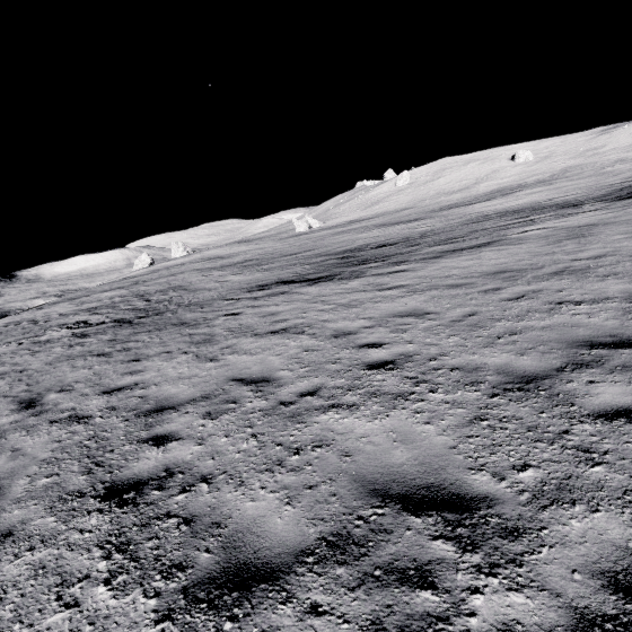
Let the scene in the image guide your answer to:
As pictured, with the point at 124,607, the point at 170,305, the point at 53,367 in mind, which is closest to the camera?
the point at 124,607

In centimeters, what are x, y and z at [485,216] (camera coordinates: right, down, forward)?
(1385, -817, 2959)

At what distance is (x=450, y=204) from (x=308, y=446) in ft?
172

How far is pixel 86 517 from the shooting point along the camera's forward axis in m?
3.97

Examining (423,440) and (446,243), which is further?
(446,243)

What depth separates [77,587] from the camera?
311cm

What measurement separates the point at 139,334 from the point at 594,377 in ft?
43.0

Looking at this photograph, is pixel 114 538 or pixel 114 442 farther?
pixel 114 442

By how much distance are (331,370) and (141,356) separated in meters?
6.36

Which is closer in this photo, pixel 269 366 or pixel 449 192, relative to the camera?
pixel 269 366

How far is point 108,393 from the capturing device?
7706 millimetres

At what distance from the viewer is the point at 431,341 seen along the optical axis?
681 centimetres

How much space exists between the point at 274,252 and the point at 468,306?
35.9 meters

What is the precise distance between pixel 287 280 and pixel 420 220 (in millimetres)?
25260

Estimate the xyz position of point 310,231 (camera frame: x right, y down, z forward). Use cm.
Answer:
(-95, -1527, 6535)

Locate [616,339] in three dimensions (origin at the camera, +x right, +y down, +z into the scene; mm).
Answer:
(4454, 341, 5413)

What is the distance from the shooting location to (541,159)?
219 feet

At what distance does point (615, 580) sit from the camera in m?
2.36

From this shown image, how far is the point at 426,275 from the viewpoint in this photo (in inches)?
493

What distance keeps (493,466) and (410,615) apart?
163 cm

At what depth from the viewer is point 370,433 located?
4.42 metres

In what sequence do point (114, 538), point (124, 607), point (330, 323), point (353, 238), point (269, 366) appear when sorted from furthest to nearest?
1. point (353, 238)
2. point (330, 323)
3. point (269, 366)
4. point (114, 538)
5. point (124, 607)

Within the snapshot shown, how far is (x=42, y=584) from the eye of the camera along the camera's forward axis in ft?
10.5
